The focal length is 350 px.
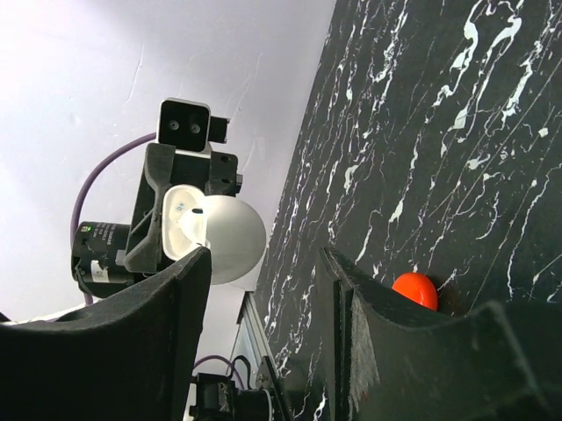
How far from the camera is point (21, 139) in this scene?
0.615 m

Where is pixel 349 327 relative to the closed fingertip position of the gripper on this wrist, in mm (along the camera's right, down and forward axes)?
(25, 12, -64)

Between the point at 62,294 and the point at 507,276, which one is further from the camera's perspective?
the point at 62,294

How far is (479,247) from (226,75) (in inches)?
22.07

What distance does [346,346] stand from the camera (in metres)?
0.090

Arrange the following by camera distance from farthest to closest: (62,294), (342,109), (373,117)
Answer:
1. (62,294)
2. (342,109)
3. (373,117)

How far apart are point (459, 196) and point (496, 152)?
46 millimetres

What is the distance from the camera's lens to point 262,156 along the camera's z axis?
73.6 centimetres

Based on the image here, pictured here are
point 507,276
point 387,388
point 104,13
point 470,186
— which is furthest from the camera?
point 104,13

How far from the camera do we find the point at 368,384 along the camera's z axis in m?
0.071

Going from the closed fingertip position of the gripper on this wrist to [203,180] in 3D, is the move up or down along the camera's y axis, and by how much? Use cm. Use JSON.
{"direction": "up", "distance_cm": 4.4}

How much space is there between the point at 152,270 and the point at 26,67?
575mm

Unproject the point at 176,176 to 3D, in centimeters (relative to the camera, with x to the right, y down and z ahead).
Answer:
(-8.3, -2.9, 27.2)

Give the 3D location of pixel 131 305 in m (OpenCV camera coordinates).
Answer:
(-0.035, 0.021, 0.080)

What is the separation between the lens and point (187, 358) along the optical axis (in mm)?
107

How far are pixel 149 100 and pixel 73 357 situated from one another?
2.228ft

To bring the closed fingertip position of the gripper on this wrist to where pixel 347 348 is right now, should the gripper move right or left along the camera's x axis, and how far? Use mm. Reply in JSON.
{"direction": "right", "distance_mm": 25}

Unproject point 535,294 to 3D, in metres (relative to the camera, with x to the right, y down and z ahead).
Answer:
(0.166, 0.053, 0.223)

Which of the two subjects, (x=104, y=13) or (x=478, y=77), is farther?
(x=104, y=13)

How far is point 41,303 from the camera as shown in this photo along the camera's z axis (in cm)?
71.9

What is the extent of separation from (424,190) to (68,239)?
2.215 feet

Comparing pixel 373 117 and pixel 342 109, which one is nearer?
pixel 373 117

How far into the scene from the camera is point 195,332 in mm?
118

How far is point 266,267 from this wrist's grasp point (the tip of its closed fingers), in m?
0.608

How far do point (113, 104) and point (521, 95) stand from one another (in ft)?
2.062

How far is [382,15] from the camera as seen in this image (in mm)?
476

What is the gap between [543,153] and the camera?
0.769 feet
